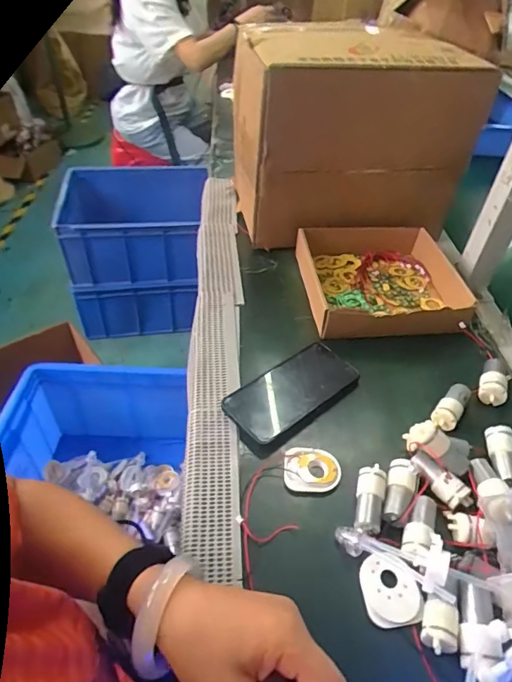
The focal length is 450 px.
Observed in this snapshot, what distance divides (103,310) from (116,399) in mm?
627

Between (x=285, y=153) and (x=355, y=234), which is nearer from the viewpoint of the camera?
(x=285, y=153)

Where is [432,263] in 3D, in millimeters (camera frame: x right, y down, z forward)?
(282, -124, 726)

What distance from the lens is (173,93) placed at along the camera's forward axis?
1623 millimetres

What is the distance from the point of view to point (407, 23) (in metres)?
1.14

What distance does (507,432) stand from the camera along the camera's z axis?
0.48 m

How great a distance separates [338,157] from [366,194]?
0.309ft

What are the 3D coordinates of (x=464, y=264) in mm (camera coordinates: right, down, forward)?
(329, -122, 717)

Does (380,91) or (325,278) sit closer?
(380,91)

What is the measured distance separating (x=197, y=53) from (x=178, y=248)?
0.60 metres

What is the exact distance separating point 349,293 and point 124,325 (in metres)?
1.07

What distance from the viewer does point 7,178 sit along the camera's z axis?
2170 millimetres

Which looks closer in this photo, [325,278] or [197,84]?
[325,278]

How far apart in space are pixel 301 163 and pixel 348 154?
0.07 metres

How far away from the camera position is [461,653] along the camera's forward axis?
34.9 cm

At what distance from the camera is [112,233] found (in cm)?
133.6

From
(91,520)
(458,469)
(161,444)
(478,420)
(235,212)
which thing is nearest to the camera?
(91,520)

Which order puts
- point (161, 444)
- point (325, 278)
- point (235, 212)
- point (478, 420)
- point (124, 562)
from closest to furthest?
point (124, 562) → point (478, 420) → point (325, 278) → point (235, 212) → point (161, 444)

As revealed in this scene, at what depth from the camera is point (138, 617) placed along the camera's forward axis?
0.29m

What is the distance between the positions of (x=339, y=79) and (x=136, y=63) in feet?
3.94

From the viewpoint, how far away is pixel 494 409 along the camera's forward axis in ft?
1.78

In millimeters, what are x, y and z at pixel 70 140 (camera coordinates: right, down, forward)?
(-1035, -1121, 2536)

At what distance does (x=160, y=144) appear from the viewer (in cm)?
163.7
